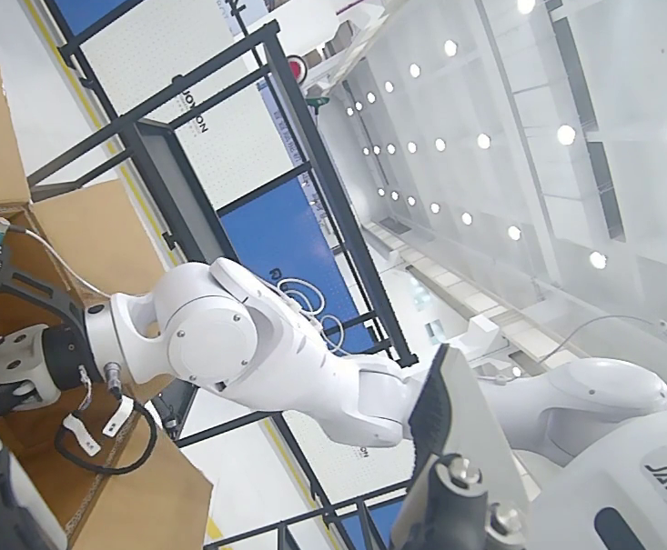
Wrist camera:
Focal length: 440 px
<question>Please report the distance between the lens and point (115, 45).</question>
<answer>In camera coordinates, point (115, 45) has a depth of 8.7 ft.</answer>
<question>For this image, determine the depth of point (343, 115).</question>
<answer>The image puts point (343, 115) at a depth of 22.8 ft.</answer>
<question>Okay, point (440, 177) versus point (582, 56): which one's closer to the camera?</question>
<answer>Measured from the camera, the closer of point (440, 177) and point (582, 56) is point (582, 56).</answer>
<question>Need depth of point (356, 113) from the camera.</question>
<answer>Point (356, 113) sits 23.0 ft from the camera.</answer>
